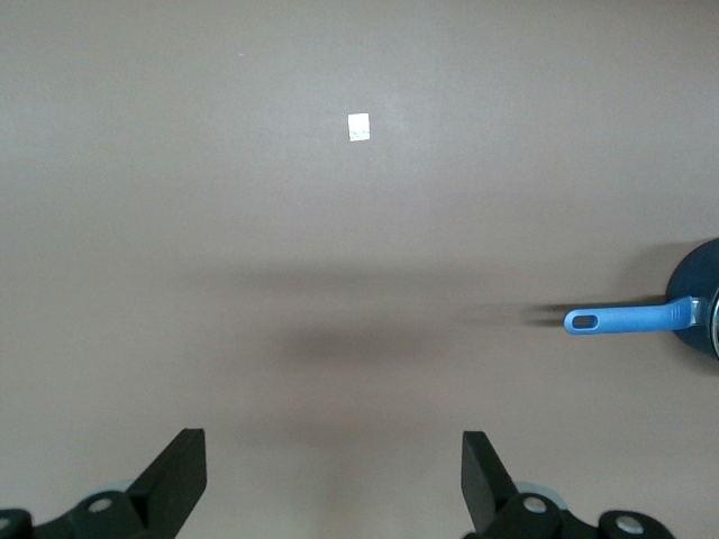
Query: Give me the range from the camera to the handle near column 629, row 320. (in centimetres)
Result: Approx. 48.6 cm
Query: Give me the range from the camera to the small white tag near column 360, row 127. (in centimetres)
Result: Approx. 52.2 cm
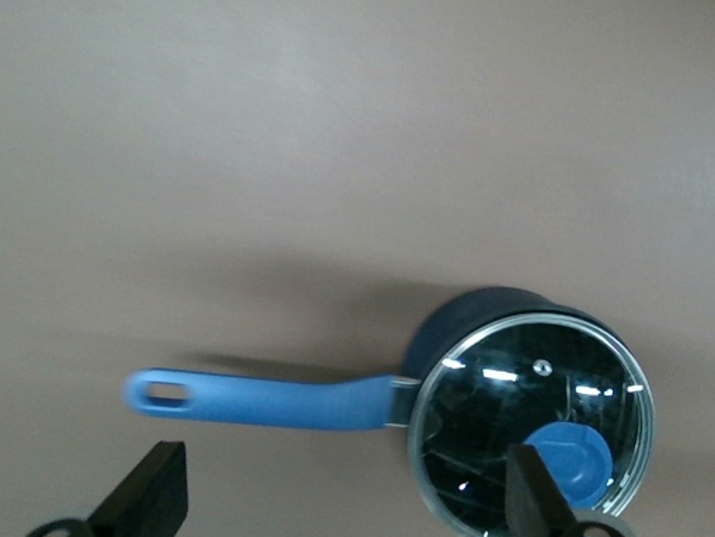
Query: Give me the range from the camera to the handle near column 267, row 398. (in centimetres)
Result: Approx. 34.8 cm
Query: Give me the range from the camera to the knob near column 562, row 461. (in centimetres)
Result: Approx. 31.7 cm
